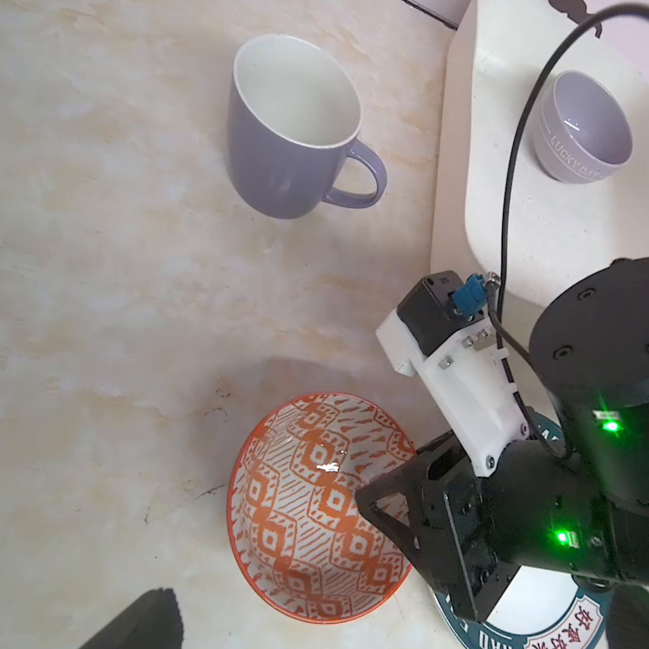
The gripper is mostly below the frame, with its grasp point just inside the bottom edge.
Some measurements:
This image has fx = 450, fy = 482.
How far apart are the fingertips and the orange-patterned bowl at 322,564?

8.1 inches

